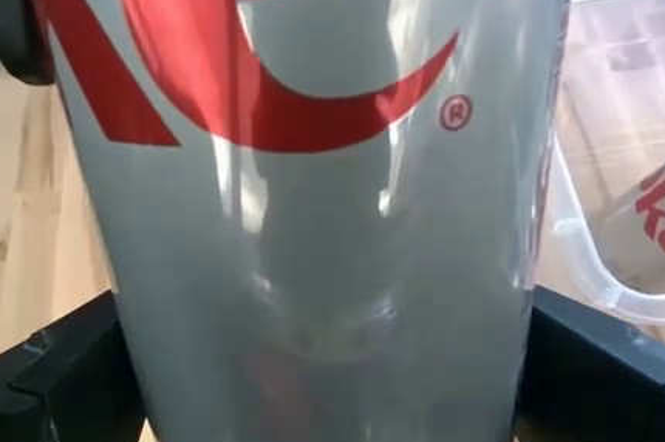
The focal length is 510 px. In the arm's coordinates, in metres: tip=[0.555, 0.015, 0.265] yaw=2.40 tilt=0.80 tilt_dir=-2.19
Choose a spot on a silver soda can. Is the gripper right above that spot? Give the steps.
Silver soda can: pixel (300, 166)
Where the gripper would land: (329, 296)
Offset right in the picture ≈ -0.001 m
Offset up in the picture ≈ -0.001 m
Picture right, in the arm's axes = (cos(yaw), sin(yaw)) = (cos(2.40), sin(2.40)) = (-0.737, 0.675)
Picture up, in the arm's axes = (-sin(yaw), cos(yaw)) = (-0.675, -0.737)
Move = offset right × picture right + offset up × picture up = -0.001 × (-0.737, 0.675) + (-0.001) × (-0.675, -0.737) = (0.001, 0.000) m
New position = tip + move = (0.555, 0.015) + (0.001, 0.000) = (0.556, 0.015) m
Length of the move = √(0.001² + 0.000²) = 0.001 m
Lined up (within 0.02 m)? 0.001 < 0.02, so yes
